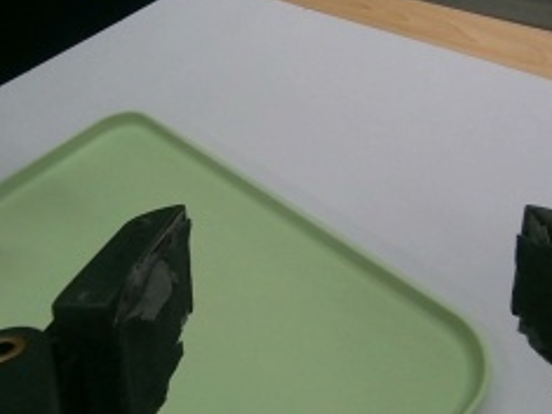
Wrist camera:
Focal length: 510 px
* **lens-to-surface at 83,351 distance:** 70 millimeters
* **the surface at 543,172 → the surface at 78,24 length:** 1038 millimeters
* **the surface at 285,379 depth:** 267 millimeters
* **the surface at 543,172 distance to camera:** 325 millimeters
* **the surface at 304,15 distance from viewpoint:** 542 millimeters
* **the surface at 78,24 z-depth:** 1101 millimeters
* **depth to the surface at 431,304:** 267 millimeters
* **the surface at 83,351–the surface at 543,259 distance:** 74 millimeters
